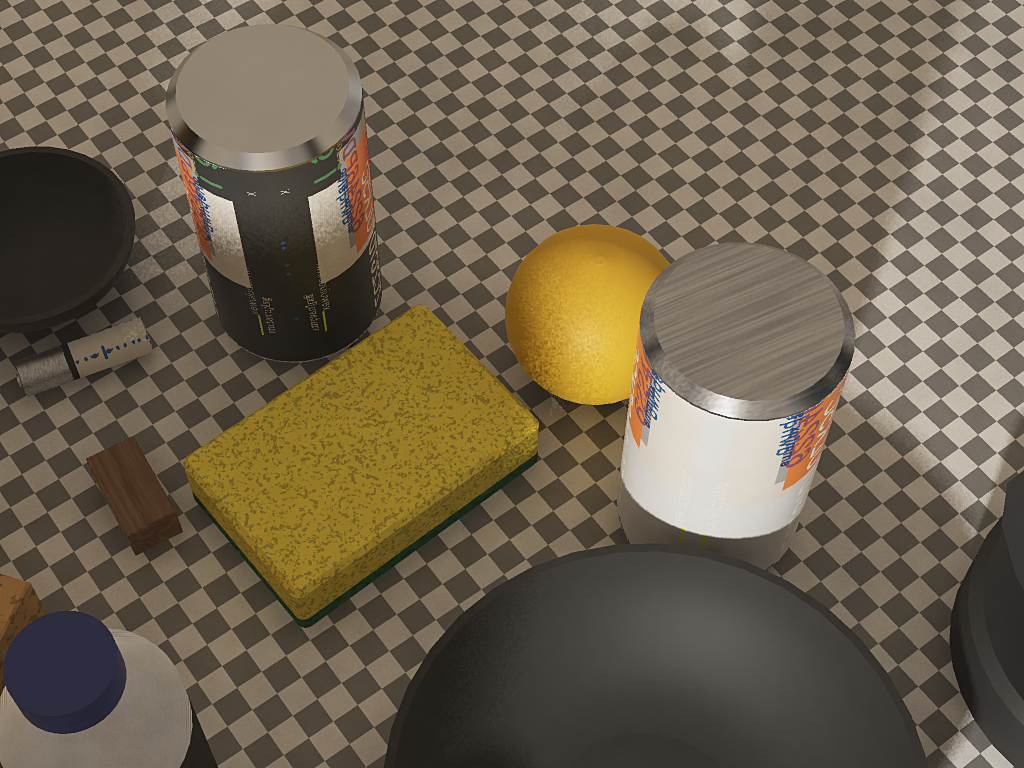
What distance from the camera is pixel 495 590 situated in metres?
0.536

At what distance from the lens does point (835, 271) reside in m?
0.664

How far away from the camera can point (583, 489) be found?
60.9cm

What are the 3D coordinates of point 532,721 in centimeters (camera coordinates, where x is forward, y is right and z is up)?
(55.1, 0.7, -11.3)

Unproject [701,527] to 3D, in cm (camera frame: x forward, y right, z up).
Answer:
(54.7, 6.3, -4.8)

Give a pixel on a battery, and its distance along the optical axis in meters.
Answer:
[83, 357], 0.623 meters

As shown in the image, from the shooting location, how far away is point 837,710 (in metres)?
0.537

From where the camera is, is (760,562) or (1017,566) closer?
(1017,566)

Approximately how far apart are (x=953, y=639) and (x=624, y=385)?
14.4 cm

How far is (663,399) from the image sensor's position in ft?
1.645

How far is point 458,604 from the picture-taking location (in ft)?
1.914

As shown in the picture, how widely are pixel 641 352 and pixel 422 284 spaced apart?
173 mm

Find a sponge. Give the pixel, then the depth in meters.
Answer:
(362, 463), 0.583 meters

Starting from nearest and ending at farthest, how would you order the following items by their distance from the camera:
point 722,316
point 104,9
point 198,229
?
point 722,316, point 198,229, point 104,9

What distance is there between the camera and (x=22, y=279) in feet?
2.144

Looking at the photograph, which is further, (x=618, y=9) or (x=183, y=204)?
(x=618, y=9)

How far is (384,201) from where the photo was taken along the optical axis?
681 millimetres

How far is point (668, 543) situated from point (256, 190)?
0.184 m

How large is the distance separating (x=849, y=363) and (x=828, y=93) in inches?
9.87
